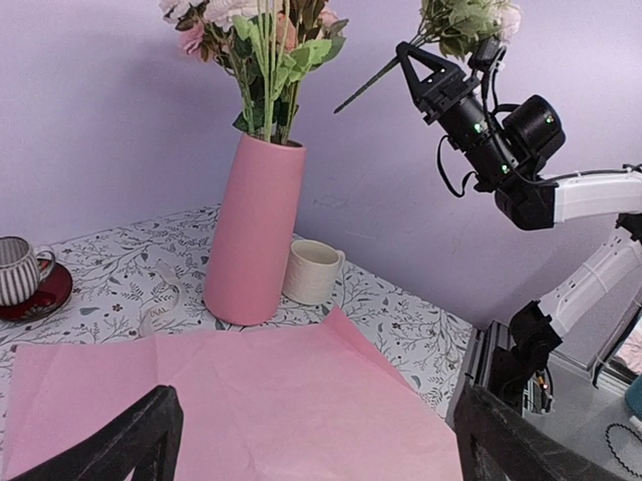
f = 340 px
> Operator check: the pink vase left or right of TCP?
left
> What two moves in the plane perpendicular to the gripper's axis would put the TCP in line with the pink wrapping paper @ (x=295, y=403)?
29 millimeters left, 268 millimeters down
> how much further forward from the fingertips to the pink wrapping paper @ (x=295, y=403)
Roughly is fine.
roughly 201 millimeters
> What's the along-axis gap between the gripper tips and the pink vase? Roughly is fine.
roughly 334 millimeters
